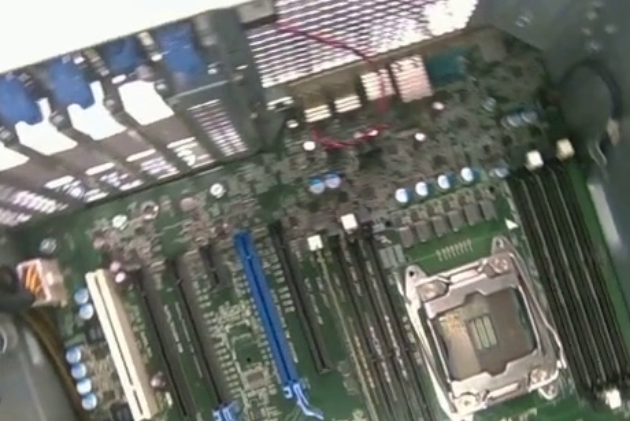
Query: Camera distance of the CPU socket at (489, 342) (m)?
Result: ~0.321 metres.
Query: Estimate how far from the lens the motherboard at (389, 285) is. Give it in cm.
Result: ~31.7 centimetres.
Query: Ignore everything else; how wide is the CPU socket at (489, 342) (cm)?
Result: ~7.7 centimetres.
